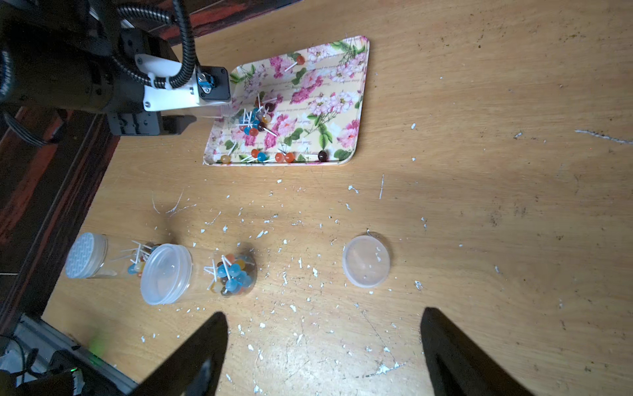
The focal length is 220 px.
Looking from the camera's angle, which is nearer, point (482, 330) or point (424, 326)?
point (424, 326)

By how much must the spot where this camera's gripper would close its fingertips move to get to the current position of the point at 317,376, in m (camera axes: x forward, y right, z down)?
(0.152, -0.004, 0.137)

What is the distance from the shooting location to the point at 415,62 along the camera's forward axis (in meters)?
0.32

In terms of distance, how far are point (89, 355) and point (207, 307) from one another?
0.28 metres

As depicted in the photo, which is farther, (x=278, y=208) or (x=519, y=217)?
(x=278, y=208)

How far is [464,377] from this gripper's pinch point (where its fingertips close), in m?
0.05

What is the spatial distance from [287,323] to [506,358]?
0.22 meters

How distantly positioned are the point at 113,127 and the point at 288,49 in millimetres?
325

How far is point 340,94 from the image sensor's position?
35.0cm

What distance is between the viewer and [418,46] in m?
0.32

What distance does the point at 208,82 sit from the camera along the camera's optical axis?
0.746 ft

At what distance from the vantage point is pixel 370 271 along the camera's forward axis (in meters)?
0.26

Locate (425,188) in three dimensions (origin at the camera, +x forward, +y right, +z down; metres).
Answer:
(0.262, 0.125, -0.008)

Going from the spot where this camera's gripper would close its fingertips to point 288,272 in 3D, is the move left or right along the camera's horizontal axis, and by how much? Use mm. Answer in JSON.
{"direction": "left", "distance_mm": 43}

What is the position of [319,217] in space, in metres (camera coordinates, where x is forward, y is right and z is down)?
(0.304, -0.001, 0.027)

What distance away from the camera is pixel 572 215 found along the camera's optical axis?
0.20 meters

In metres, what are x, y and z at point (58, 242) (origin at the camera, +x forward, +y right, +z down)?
(0.555, -0.660, 0.108)

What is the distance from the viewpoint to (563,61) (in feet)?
0.81

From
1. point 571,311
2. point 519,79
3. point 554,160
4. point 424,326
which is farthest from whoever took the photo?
point 519,79

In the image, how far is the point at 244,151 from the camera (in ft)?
1.30

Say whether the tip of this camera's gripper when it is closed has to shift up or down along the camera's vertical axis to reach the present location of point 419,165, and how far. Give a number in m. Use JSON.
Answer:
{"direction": "up", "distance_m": 0.086}

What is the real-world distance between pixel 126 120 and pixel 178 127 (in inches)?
1.99

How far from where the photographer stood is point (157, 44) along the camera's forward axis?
24.0cm

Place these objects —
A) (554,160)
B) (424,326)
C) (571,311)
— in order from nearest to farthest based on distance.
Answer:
1. (424,326)
2. (571,311)
3. (554,160)

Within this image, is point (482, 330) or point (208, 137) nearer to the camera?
point (482, 330)

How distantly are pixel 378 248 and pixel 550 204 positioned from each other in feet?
0.55

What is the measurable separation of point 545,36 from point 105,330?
30.93 inches
